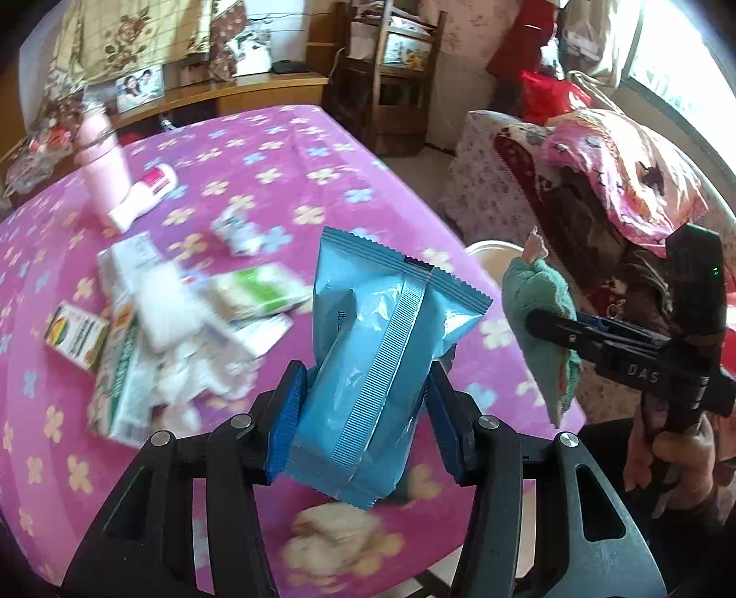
the point at 358,81 distance from viewpoint = 44.3 inches
the point at 500,375 camera depth = 9.6 inches
more distant: the point at 451,404 or the point at 538,198 = the point at 538,198
the point at 410,390 or the point at 172,311 nearer camera = the point at 410,390
